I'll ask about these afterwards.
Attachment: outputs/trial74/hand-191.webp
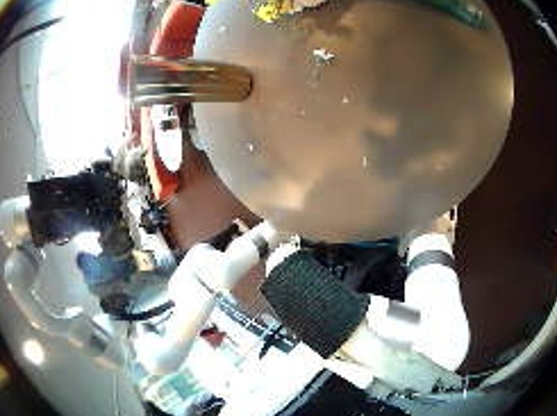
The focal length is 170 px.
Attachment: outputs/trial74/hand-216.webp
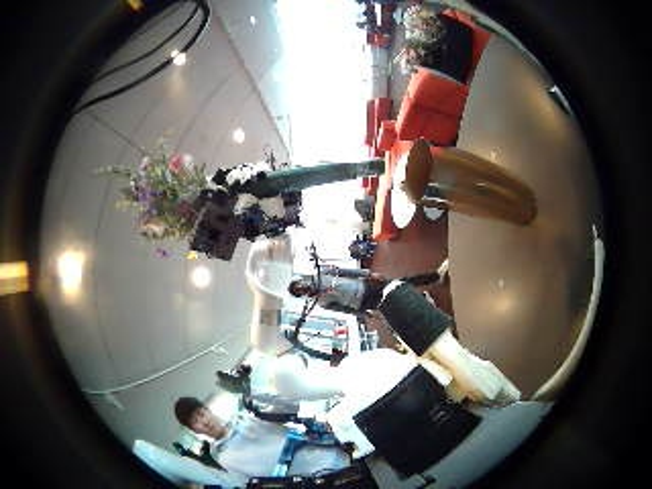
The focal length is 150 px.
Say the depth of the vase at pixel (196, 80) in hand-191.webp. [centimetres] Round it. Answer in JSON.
{"value_cm": 27}
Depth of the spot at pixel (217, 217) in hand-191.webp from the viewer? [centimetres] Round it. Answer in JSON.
{"value_cm": 249}
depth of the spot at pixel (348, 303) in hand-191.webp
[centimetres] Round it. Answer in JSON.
{"value_cm": 18}
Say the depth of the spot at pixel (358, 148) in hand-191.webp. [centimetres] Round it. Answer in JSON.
{"value_cm": 29}
